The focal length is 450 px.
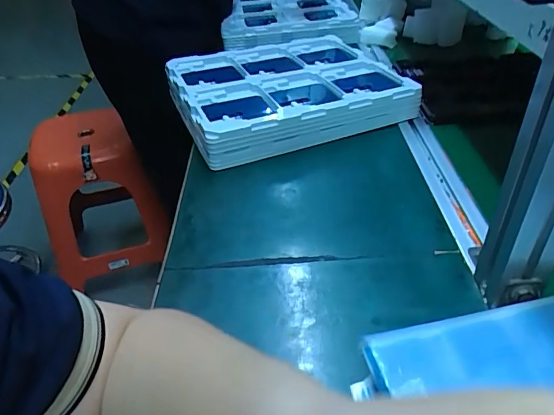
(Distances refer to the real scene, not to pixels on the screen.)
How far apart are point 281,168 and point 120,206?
104.9 cm

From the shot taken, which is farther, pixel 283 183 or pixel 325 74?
pixel 325 74

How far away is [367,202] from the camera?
0.53 meters

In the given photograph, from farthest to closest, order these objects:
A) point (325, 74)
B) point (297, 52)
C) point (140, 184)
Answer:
point (140, 184) → point (297, 52) → point (325, 74)

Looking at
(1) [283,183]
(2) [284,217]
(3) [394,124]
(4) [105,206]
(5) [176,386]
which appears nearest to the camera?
(5) [176,386]

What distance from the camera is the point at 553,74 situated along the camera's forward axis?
0.28 metres

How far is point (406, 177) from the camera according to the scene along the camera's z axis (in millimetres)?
553

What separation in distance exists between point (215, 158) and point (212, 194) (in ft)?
0.20

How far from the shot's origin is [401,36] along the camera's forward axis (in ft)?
3.00

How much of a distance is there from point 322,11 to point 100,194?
92.7 cm

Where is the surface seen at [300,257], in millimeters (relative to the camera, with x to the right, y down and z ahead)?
(24, 50, 447)

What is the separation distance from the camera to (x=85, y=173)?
3.728ft

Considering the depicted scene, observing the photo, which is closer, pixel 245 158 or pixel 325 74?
pixel 245 158

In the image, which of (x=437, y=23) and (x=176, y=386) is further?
(x=437, y=23)

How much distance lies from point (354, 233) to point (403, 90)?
0.25 meters

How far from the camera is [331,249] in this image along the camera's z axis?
45.5 cm

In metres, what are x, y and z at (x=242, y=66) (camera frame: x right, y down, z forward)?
(-0.058, -0.236, 0.746)

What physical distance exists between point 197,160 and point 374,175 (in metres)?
0.24

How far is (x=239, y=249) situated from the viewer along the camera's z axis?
46.2 cm

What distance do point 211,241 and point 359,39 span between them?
606 mm

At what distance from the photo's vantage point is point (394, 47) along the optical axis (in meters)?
0.91

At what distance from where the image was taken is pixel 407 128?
25.31 inches

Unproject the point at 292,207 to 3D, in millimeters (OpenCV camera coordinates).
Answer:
(18, 0, 520)
